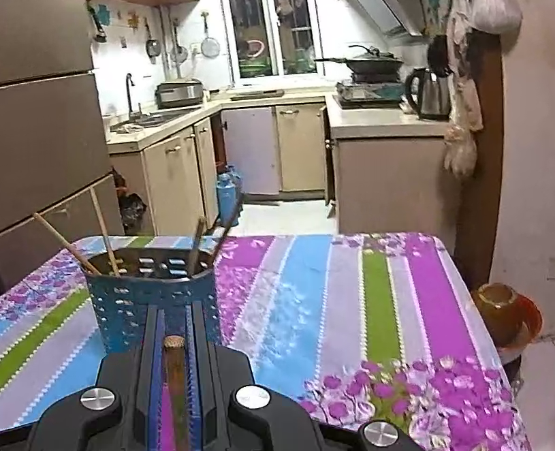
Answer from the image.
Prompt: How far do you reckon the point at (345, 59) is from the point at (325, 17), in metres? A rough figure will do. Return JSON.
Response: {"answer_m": 1.3}

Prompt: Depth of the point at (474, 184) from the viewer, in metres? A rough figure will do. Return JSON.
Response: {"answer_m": 1.4}

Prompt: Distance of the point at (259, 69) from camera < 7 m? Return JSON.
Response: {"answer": true}

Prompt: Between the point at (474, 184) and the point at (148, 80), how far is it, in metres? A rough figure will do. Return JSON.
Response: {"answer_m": 2.5}

